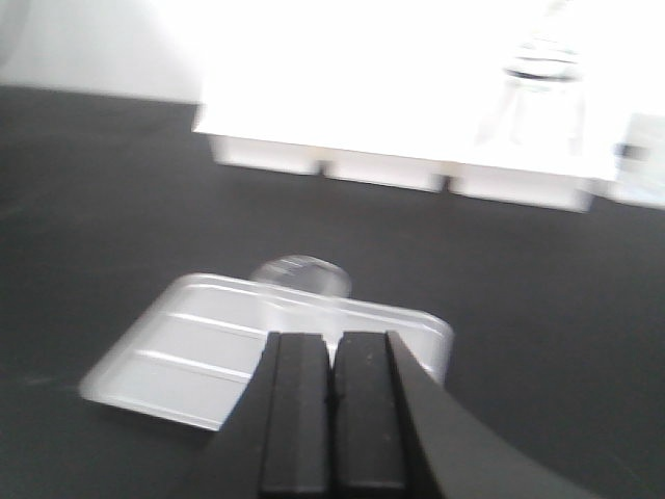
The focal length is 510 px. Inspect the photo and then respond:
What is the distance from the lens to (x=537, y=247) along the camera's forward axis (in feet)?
1.66

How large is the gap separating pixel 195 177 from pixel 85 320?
0.880ft

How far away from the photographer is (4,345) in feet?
1.36

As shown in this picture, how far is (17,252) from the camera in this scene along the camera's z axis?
1.741 feet

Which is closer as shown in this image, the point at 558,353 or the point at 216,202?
the point at 558,353

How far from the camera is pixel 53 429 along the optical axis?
345mm

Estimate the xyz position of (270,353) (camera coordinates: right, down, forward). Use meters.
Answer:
(-0.013, 0.024, 0.102)

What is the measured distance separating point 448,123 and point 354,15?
0.719 ft

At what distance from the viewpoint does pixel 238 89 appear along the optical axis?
2.268ft

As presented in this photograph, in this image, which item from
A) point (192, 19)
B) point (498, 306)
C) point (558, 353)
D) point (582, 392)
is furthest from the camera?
point (192, 19)

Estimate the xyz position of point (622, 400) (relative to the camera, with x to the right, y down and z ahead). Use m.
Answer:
(0.194, 0.113, 0.349)

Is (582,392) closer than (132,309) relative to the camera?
Yes

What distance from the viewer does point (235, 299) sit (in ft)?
1.47

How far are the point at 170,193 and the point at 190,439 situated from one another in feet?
1.18

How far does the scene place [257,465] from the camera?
0.234 ft

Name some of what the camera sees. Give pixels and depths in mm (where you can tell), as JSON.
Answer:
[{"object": "beaker", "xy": [302, 274]}, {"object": "silver tray", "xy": [198, 355], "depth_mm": 392}]

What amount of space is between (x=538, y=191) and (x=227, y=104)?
15.73 inches

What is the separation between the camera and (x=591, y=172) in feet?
1.70
